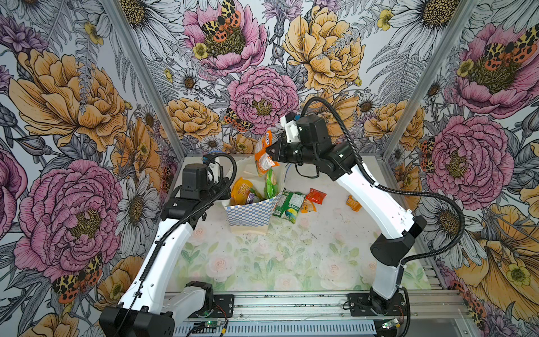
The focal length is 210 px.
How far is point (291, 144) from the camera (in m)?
0.598
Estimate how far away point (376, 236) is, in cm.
92.9
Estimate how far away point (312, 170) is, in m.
1.168
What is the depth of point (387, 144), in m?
1.214
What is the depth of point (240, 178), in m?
0.976
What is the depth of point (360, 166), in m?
0.465
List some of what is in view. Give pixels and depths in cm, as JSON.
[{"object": "green white snack packet", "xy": [288, 204], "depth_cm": 98.5}, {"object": "red snack packet", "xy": [316, 196], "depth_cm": 101.2}, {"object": "small orange white candy packet", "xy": [308, 206], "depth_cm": 99.1}]
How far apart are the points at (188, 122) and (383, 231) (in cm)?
100.0
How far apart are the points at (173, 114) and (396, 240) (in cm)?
105.9
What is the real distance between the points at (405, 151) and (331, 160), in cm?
83.7
